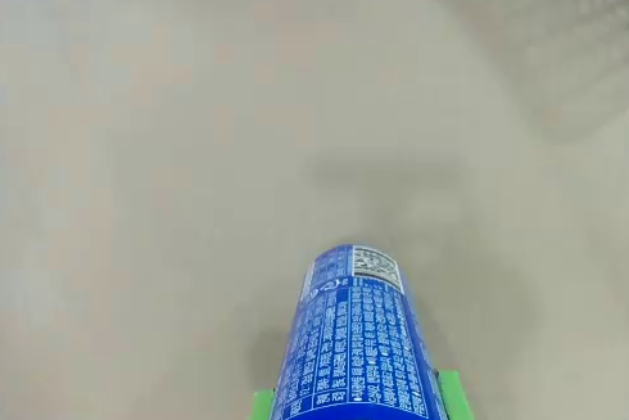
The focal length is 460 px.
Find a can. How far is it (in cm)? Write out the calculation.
Pixel: (354, 352)
Edge pixels: (270, 415), (438, 388)
Apparent size = sqrt((438 - 270)^2 + (415 - 388)^2) = 170 px
Physical size: about 4.5 cm
Distance = focal length * physical size / apparent size = 460 * 4.5 / 170 = 12.2 cm
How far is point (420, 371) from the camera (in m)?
0.125
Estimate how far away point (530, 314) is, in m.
0.252
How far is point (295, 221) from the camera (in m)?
0.248
